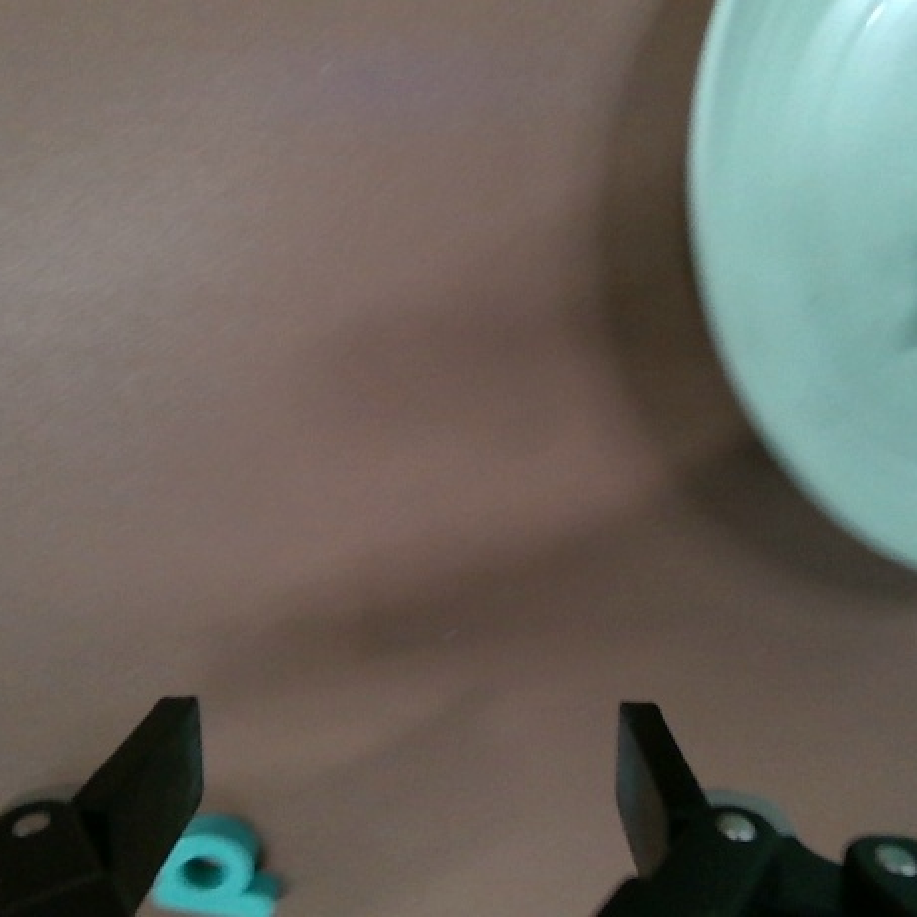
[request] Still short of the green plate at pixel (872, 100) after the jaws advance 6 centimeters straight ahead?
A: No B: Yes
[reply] A
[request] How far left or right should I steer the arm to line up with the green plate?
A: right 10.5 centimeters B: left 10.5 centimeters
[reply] A
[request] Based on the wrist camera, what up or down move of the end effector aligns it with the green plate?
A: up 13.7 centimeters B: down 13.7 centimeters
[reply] A
